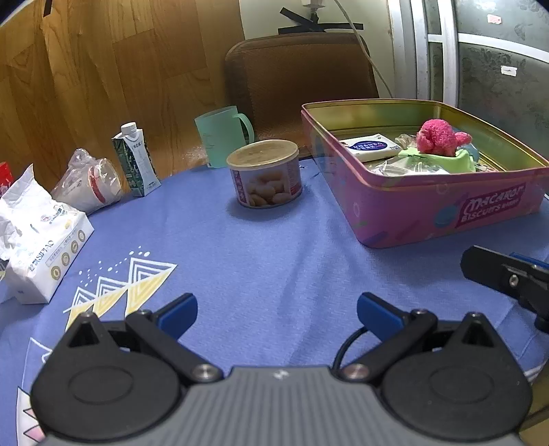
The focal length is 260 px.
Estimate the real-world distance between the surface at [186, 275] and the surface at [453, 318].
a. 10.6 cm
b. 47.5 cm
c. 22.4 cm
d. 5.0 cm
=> c
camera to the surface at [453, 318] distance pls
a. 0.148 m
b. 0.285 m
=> a
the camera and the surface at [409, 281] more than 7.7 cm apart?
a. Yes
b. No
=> a
